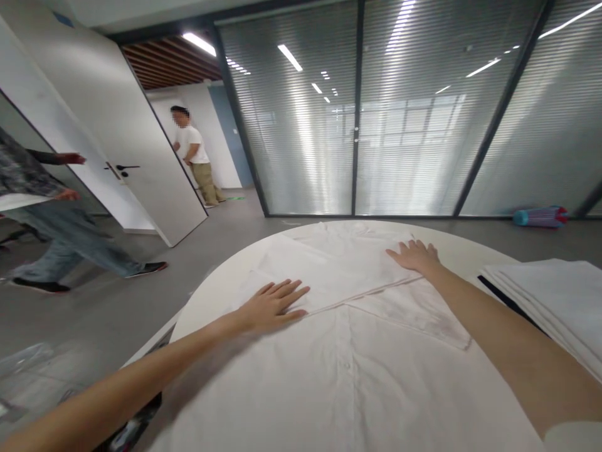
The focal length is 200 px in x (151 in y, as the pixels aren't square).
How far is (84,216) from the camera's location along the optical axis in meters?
1.453

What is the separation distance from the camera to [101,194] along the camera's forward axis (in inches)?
87.80

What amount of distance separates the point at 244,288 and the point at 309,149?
381.8 cm

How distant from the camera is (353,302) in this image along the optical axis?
401 mm

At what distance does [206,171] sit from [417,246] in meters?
3.200

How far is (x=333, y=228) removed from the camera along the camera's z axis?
0.724 metres

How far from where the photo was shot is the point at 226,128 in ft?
10.534

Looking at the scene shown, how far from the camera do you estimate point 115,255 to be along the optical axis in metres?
1.642

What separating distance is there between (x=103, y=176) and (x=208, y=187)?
1.274 m

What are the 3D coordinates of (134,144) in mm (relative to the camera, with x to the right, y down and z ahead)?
(-1359, -877, 1714)

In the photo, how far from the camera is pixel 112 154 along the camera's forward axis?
1.619m

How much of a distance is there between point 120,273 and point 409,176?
7.413 metres

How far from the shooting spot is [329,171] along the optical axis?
206.27 inches

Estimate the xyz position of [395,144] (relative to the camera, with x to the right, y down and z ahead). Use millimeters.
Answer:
(3055, -3453, 6192)

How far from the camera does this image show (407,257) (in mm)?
482

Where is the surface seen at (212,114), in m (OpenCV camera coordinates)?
(-1.350, -2.270, 3.142)

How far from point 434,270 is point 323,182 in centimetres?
486.1
